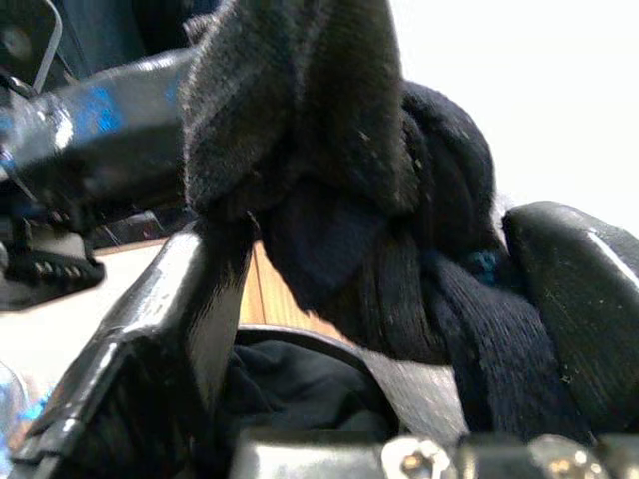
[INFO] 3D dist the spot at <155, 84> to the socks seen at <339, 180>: 2.0 in
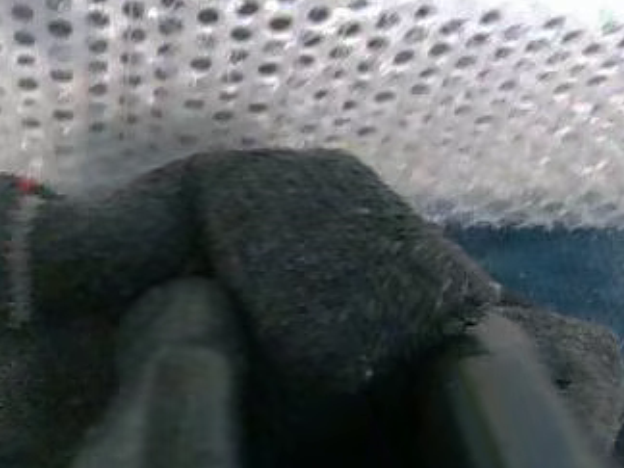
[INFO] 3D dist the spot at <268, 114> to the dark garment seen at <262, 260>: 3.8 in
